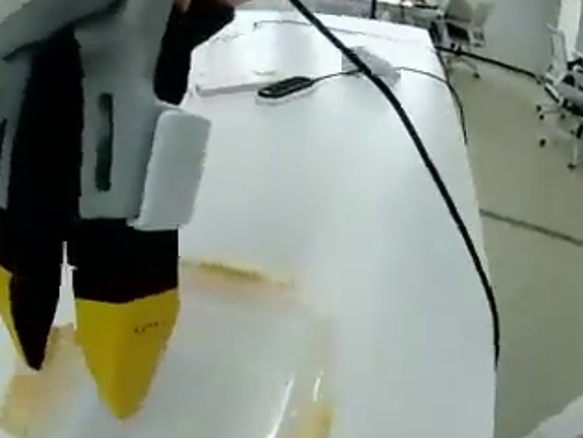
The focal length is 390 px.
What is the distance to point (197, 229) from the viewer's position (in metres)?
0.34

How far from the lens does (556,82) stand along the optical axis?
117.73 inches

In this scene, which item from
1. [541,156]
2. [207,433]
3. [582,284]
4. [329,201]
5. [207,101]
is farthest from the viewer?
[541,156]

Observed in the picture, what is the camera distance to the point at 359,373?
0.752 feet

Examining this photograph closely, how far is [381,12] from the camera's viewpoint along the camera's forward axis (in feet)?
8.55

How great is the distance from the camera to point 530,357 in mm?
1133

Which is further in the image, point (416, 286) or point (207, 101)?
point (207, 101)

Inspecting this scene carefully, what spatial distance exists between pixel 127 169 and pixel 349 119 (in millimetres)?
491

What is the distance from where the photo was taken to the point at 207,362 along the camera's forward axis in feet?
0.76

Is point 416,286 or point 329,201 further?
point 329,201

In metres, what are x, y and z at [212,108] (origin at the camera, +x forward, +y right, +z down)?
(0.576, -0.116, -0.170)

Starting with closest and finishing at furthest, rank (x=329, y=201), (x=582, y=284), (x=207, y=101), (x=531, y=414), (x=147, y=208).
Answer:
(x=147, y=208), (x=329, y=201), (x=207, y=101), (x=531, y=414), (x=582, y=284)

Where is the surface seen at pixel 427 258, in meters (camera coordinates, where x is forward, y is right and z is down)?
(0.318, 0.116, 0.031)

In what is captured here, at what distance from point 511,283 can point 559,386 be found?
0.49 metres

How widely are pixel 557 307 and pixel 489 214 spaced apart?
603 millimetres

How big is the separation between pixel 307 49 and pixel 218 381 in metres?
0.89

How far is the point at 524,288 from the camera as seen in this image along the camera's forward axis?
4.576ft

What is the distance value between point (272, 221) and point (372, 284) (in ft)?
0.35

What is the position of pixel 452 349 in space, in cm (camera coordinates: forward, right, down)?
(24.5, 11.3, 8.6)

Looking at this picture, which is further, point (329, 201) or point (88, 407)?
point (329, 201)

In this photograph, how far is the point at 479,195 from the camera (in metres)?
1.91

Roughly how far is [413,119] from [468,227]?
26.7 centimetres

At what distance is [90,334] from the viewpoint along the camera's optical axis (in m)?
0.10
